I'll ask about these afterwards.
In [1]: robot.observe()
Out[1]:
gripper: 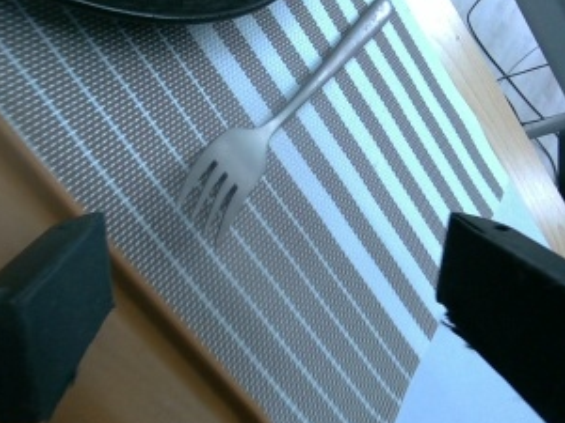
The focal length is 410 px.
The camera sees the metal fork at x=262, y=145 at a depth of 16 cm.
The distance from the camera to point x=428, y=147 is 23 cm.
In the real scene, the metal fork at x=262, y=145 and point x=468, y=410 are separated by 17 cm, point to point.
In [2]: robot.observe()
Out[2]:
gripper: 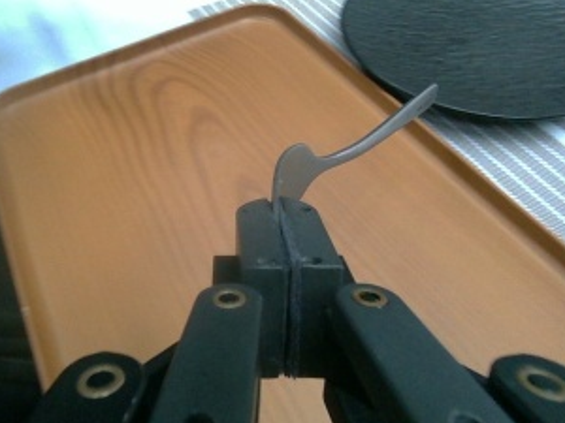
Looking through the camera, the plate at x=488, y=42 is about 34 cm away.
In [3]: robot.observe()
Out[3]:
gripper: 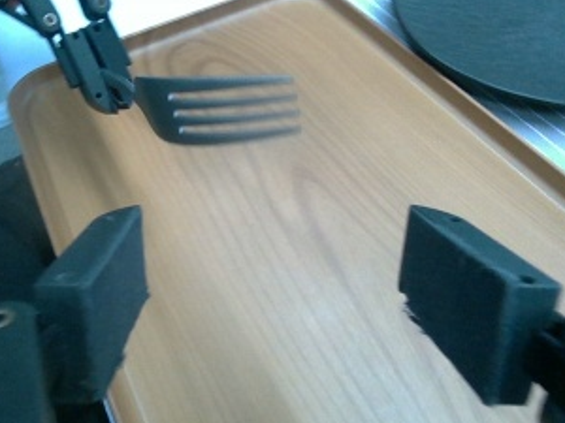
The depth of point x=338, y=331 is 20 cm.
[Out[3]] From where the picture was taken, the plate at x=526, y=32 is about 32 cm away.
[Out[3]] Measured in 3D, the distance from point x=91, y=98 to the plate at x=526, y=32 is 31 cm.
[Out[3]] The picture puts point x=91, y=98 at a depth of 18 cm.
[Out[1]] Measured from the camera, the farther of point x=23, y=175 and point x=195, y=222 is point x=195, y=222.
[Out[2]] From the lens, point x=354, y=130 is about 29 cm away.
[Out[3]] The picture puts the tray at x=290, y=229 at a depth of 23 cm.
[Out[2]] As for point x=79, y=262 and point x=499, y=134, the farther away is point x=499, y=134.
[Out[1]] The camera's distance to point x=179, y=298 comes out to 13 cm.
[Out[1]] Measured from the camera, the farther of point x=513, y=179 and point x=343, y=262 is point x=513, y=179.
